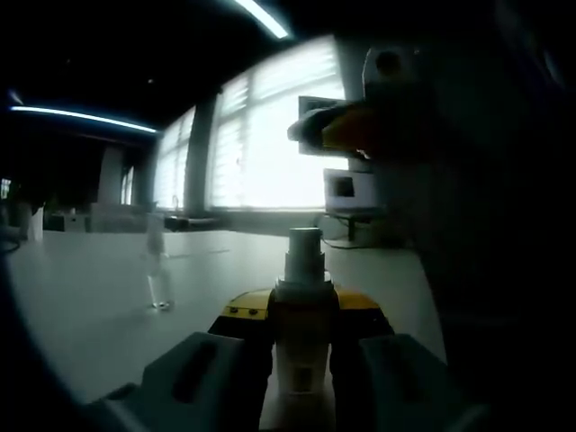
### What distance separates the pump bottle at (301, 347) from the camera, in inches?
Approx. 3 in

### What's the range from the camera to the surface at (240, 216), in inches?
Approx. 76 in

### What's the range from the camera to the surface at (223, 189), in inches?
Approx. 85 in

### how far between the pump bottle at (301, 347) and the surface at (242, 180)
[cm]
Approx. 199 cm

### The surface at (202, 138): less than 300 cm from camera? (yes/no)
Yes

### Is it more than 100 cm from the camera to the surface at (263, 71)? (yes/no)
Yes

